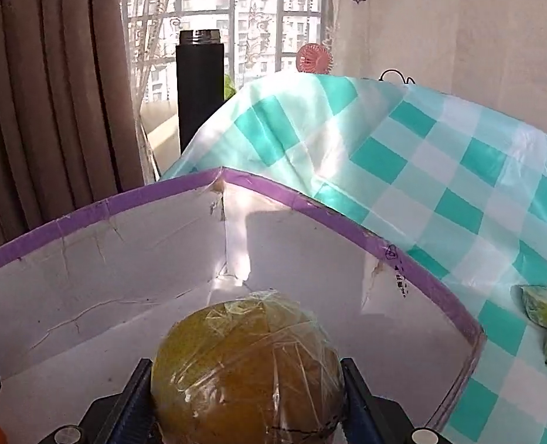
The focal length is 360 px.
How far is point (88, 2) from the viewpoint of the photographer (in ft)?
1.82

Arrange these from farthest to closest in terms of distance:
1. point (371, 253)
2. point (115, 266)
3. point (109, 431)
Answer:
point (115, 266), point (371, 253), point (109, 431)

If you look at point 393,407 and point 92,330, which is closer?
point 393,407

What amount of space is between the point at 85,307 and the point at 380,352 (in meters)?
0.24

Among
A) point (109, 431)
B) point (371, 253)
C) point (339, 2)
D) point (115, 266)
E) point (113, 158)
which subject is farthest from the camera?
point (339, 2)

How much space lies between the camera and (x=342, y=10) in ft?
3.40

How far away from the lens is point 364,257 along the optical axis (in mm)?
230

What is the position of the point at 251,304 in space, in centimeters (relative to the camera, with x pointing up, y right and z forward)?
(-2.4, -0.6, 10.5)

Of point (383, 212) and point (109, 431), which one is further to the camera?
point (383, 212)

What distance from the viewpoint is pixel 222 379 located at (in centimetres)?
8.5

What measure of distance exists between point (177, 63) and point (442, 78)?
675mm

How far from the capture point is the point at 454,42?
734 millimetres

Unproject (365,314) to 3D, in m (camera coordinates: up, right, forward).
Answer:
(-0.062, 0.064, 0.238)

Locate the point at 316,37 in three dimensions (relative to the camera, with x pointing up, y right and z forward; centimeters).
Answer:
(70.3, 16.9, 123.2)

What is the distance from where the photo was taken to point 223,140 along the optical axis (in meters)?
0.33

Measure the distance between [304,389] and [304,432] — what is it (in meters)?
0.01

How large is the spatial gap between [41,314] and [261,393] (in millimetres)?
250

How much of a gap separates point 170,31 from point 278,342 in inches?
42.61

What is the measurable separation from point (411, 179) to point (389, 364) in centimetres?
25.0

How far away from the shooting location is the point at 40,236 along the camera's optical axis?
229 millimetres

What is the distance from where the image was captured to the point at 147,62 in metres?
0.88

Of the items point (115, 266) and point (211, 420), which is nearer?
point (211, 420)

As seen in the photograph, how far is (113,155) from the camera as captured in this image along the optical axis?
76.1 centimetres
